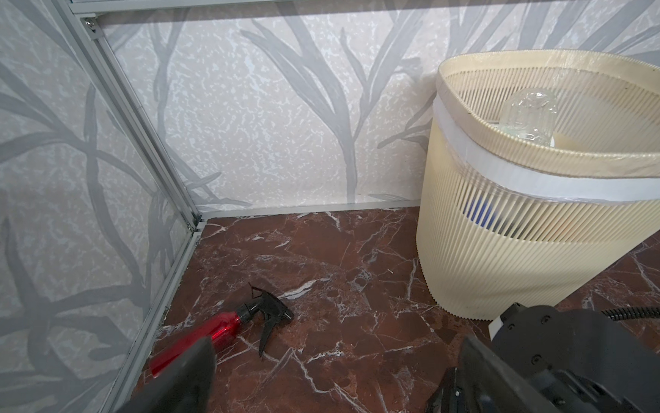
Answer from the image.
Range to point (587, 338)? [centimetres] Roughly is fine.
13 cm.
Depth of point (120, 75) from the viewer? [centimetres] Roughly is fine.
42 cm.
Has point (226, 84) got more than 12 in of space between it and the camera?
Yes.
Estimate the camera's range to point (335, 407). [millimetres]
335 mm.
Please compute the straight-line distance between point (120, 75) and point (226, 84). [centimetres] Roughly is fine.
16 cm.
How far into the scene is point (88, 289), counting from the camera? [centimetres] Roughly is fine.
39 cm.
